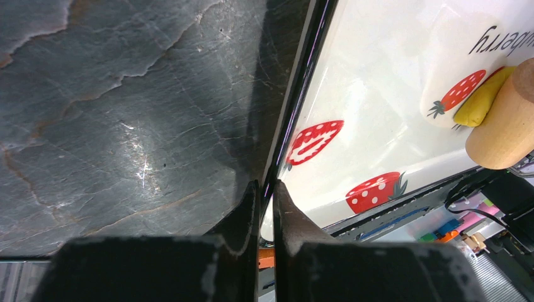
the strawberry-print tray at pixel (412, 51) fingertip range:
10.0 cm
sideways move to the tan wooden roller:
17.2 cm to the right
